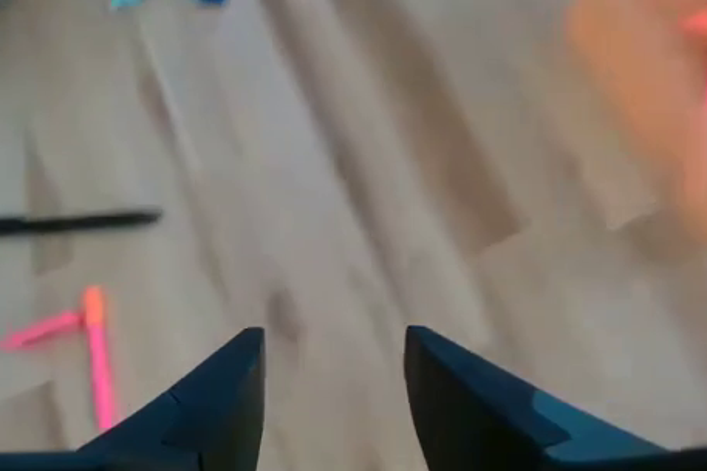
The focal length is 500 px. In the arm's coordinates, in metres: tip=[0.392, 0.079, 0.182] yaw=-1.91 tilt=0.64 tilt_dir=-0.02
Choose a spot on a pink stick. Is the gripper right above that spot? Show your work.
Pink stick: at (62, 323)
Going straight down, the gripper lands at: (386, 372)
Error right in the image ≈ -0.207 m
Error up in the image ≈ 0.031 m
Image right, in the arm's axes = (cos(yaw), sin(yaw)) = (cos(-1.91), sin(-1.91)) = (-0.333, -0.943)
Image up, in the arm's axes = (-sin(yaw), cos(yaw)) = (0.943, -0.333)
Move = error right * image right + error up * image up = -0.207 * (-0.333, -0.943) + 0.031 * (0.943, -0.333) = (0.098, 0.185) m
New position = tip + move = (0.392, 0.079) + (0.098, 0.185) = (0.490, 0.264) m
Length of the move = sqrt(0.098^2 + 0.185^2) = 0.209 m
Lined up (within 0.02 m)? 0.209 >= 0.02, so no
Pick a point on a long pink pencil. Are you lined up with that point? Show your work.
Long pink pencil: at (93, 299)
Going straight down, the gripper lands at: (386, 372)
Error right in the image ≈ -0.187 m
Error up in the image ≈ 0.045 m
Image right, in the arm's axes = (cos(yaw), sin(yaw)) = (cos(-1.91), sin(-1.91)) = (-0.333, -0.943)
Image up, in the arm's axes = (-sin(yaw), cos(yaw)) = (0.943, -0.333)
Move = error right * image right + error up * image up = -0.187 * (-0.333, -0.943) + 0.045 * (0.943, -0.333) = (0.105, 0.161) m
New position = tip + move = (0.392, 0.079) + (0.105, 0.161) = (0.497, 0.240) m
Length of the move = sqrt(0.105^2 + 0.161^2) = 0.192 m
Lined up (within 0.02 m)? 0.192 >= 0.02, so no
